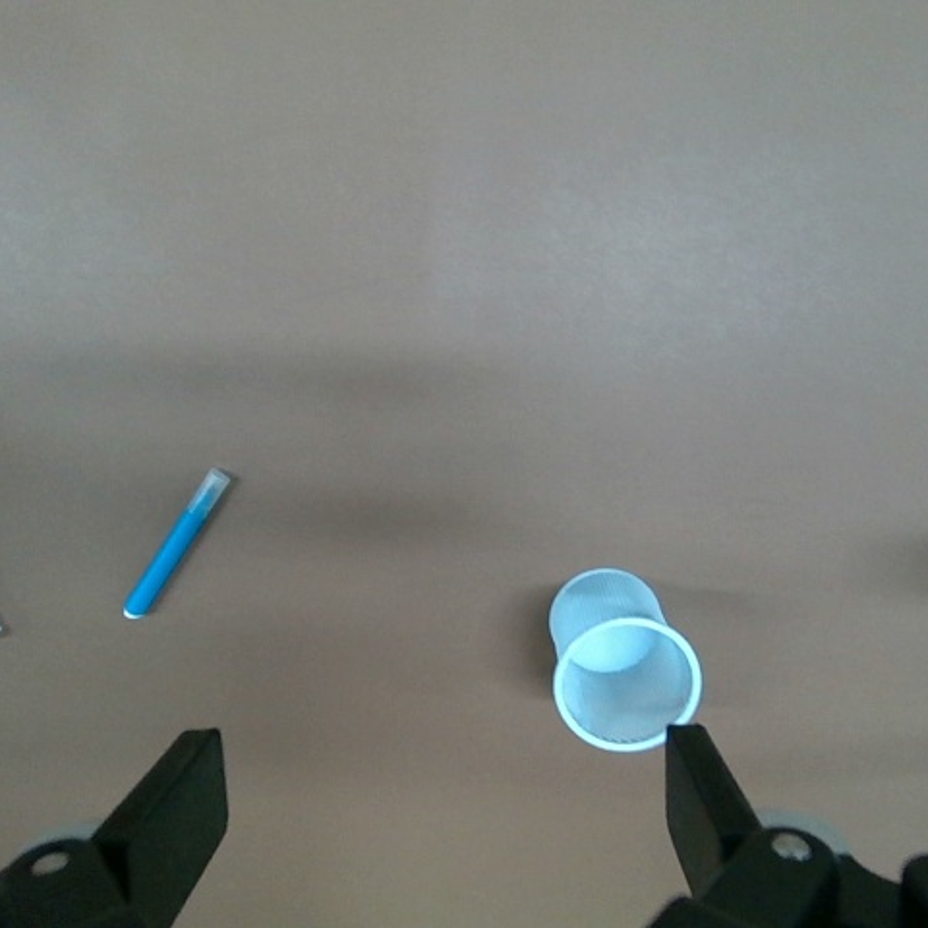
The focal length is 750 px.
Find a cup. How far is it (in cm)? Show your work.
Location: (627, 685)
Edges: (620, 571), (631, 751)
Apparent span = sqrt((631 - 620)^2 + (751 - 571)^2) = 180 px
Physical span: about 12.2 cm
Distance from the camera = focal length * physical span / apparent span = 750 * 12.2 / 180 = 50.8 cm
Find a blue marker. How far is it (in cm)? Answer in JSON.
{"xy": [213, 484], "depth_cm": 53.3}
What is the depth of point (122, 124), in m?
0.492
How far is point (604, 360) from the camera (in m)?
0.512
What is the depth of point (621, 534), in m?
0.537
